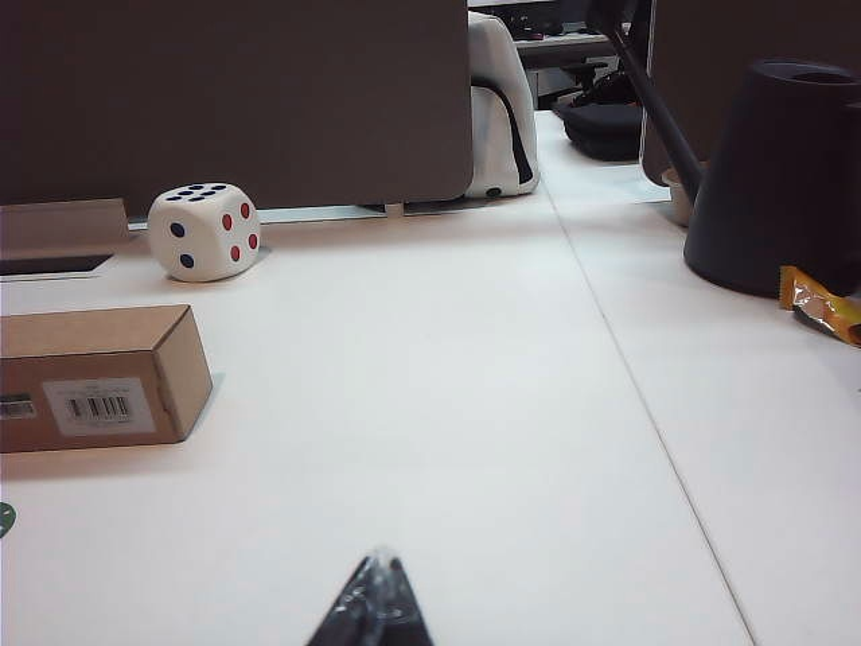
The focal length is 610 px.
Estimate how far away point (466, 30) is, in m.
0.657
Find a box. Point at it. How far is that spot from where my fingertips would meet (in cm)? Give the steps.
Where the fingertips would meet: at (381, 559), depth ≈ 9.6 cm
Box: at (100, 377), depth ≈ 36.4 cm
Forward = object depth − fingertip depth = 36.4 − 9.6 = 26.8 cm
Right of the fingertips ≈ -19.1 cm
Down from the fingertips ≈ -0.4 cm
Straight-line distance = √(forward² + right² + down²) = √(26.8² + (-19.1)² + (-0.4)²) = 32.9 cm
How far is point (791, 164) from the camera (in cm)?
46.7
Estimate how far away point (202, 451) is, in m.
0.375
